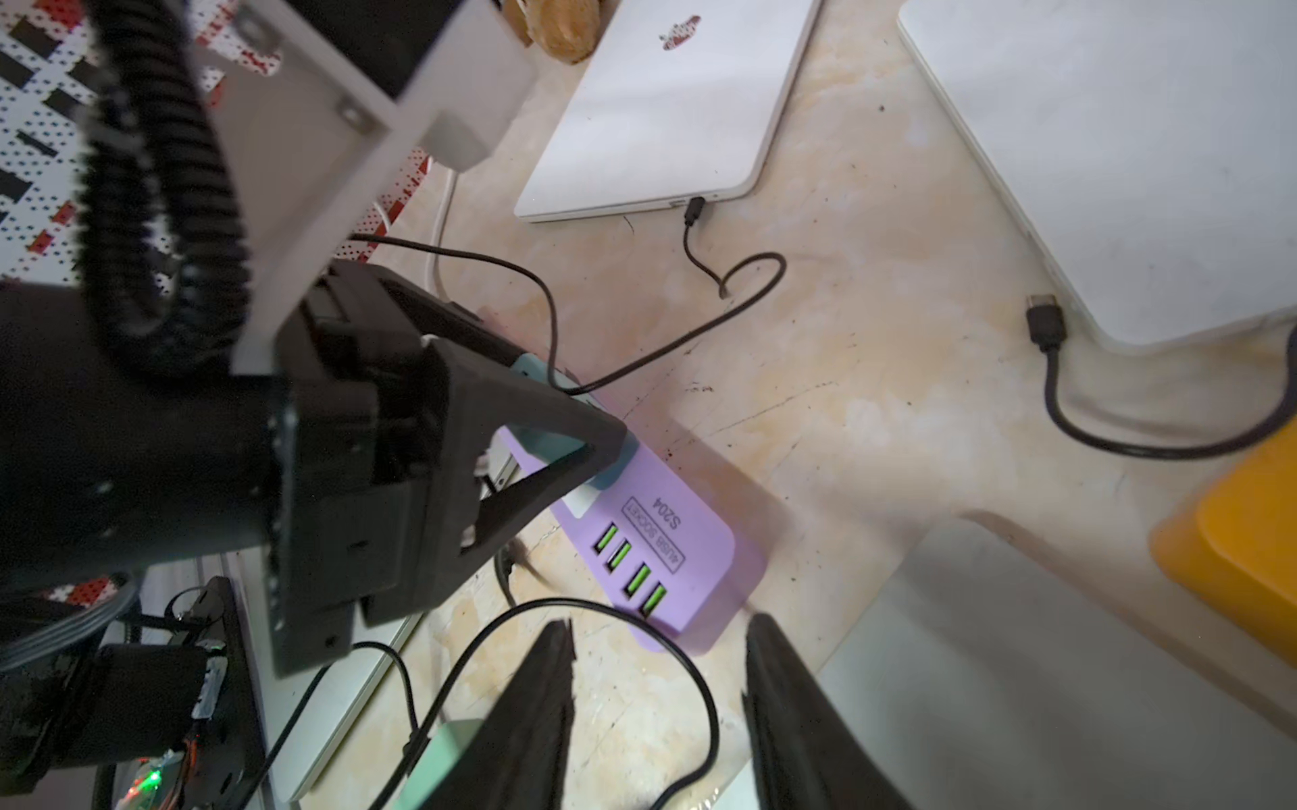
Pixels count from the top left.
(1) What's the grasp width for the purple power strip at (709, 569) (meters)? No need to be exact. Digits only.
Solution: 0.07
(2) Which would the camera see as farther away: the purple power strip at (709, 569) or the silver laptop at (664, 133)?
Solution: silver laptop
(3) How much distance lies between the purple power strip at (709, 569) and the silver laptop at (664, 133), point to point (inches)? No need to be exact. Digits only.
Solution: 11
